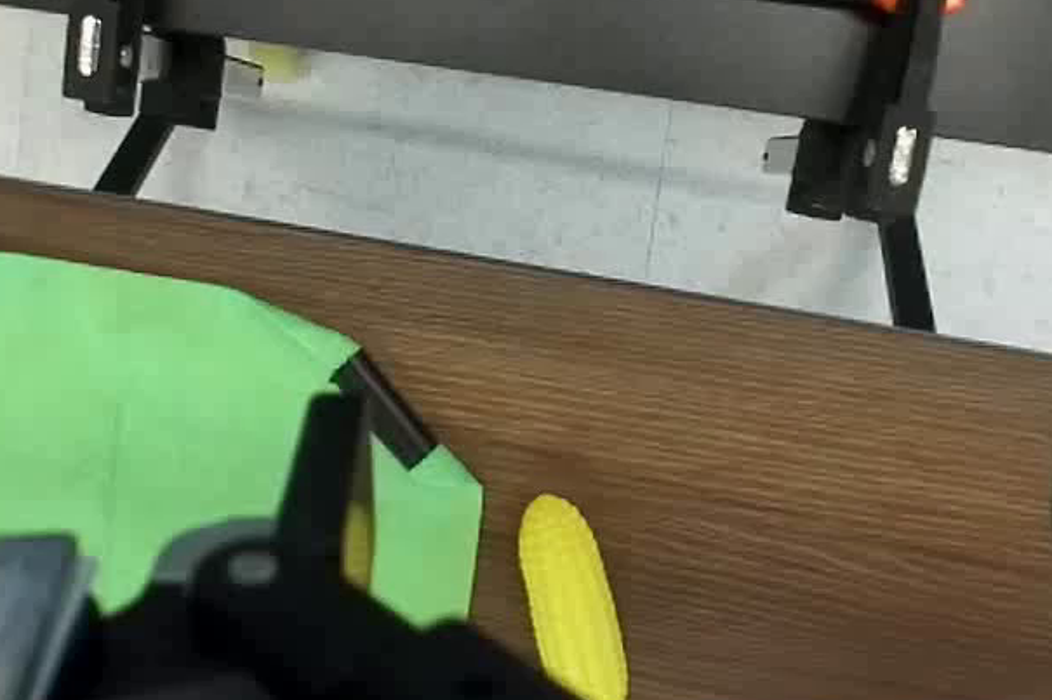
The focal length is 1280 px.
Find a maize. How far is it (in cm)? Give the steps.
Location: (572, 596)
Endpoints: (527, 616), (615, 597)
Apparent span = sqrt((615 - 527)**2 + (616 - 597)**2) = 90 px
Actual span ~ 3.4 cm
Depth = focal length * actual span / apparent span = 1280 * 3.4 / 90 = 48.4 cm
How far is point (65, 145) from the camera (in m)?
1.242
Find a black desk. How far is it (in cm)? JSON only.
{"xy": [541, 16], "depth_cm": 50.7}
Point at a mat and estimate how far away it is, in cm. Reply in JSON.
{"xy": [37, 433], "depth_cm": 53.0}
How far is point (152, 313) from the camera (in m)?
0.521
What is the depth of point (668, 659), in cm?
52.3
